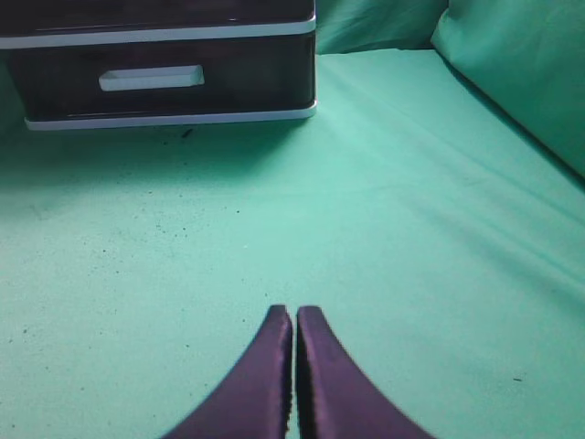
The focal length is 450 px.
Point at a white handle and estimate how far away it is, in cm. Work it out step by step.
Pixel: (186, 75)
Edge pixels: (99, 81), (203, 75)
Size in the image = sqrt((203 - 99)^2 + (81 - 75)^2) = 104 px
True size ≈ 10.0 cm
Distance = focal length * true size / size in the image = 450 * 10.0 / 104 = 43.3 cm
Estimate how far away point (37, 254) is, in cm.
34.4
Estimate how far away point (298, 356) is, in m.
0.099
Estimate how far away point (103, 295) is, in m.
0.307
